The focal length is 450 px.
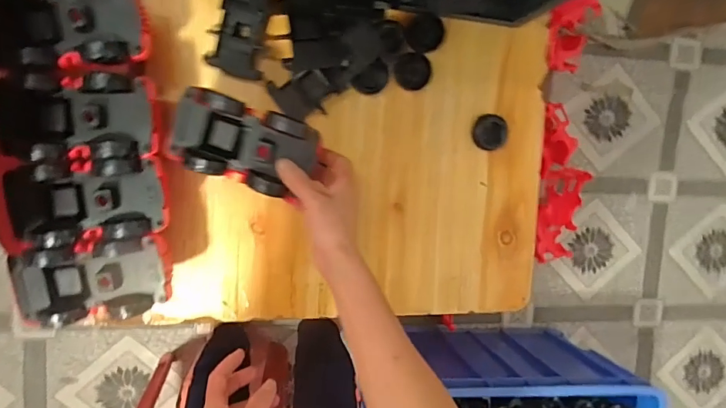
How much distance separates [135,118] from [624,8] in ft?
4.055

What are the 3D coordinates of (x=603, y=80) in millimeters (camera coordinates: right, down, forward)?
(627, -322, 1183)

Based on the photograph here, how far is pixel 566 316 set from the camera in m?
1.267

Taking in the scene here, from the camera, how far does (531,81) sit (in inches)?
24.19

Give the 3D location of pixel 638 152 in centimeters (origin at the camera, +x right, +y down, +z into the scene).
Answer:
(75.8, -14.1, 125.0)

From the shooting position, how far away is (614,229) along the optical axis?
1256 mm

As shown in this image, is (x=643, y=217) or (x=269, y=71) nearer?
(x=269, y=71)

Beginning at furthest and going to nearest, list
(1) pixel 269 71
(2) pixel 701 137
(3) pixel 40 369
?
(2) pixel 701 137 → (3) pixel 40 369 → (1) pixel 269 71

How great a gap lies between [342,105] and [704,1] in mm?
1248

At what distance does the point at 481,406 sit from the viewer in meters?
1.073

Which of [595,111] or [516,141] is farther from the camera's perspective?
[595,111]

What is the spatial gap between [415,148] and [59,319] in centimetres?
44.9

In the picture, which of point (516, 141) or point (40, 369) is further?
point (40, 369)

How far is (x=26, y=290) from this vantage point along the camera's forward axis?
0.474 meters

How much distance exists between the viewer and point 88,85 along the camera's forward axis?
44.7 cm

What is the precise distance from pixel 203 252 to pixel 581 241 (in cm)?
103.9

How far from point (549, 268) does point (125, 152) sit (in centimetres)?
111.2

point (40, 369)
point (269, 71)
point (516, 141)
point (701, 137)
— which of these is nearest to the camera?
point (269, 71)

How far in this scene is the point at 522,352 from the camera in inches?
43.71

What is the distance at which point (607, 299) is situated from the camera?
4.207 ft

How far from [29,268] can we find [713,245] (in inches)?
62.47

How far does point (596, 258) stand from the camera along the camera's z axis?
1256 mm

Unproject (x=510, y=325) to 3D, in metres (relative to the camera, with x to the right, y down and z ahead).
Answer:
(0.402, 0.330, 1.236)
